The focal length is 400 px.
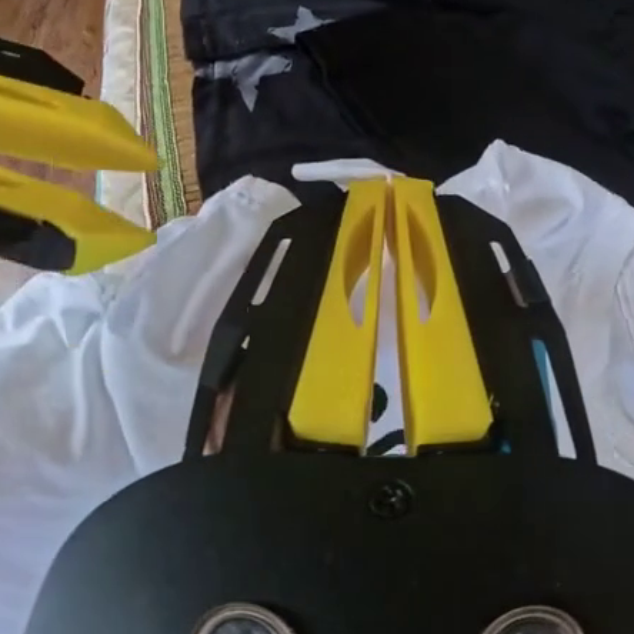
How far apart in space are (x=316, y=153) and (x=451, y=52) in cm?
16.5

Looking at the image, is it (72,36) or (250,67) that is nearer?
(250,67)

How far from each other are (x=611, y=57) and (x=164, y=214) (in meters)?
0.447

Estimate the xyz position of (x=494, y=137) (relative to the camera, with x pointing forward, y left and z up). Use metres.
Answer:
(0.266, -0.138, 0.135)

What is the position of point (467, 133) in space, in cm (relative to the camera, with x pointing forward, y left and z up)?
(26.6, -11.5, 13.7)

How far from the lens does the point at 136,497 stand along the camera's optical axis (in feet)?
0.191

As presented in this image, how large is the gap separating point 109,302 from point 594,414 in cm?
32.3

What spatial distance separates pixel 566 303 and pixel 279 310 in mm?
235

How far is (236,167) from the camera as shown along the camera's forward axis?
26.3cm

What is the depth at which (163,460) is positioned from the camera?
0.712 feet

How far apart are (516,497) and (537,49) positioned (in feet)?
1.307

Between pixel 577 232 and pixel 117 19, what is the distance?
0.458 metres

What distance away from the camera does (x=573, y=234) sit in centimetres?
24.3

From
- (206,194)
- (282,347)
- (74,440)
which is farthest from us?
(206,194)

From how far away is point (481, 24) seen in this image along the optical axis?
28.6cm

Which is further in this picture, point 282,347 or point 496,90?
point 496,90

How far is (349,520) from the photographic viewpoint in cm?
5.4

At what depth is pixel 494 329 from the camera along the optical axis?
74mm

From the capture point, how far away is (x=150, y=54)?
28.5 cm

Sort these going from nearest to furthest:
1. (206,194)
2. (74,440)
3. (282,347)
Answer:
(282,347) → (74,440) → (206,194)

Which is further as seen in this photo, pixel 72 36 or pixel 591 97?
pixel 72 36

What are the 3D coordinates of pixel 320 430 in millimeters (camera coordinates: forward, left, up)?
(69, 0, -19)

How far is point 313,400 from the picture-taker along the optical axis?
72 mm
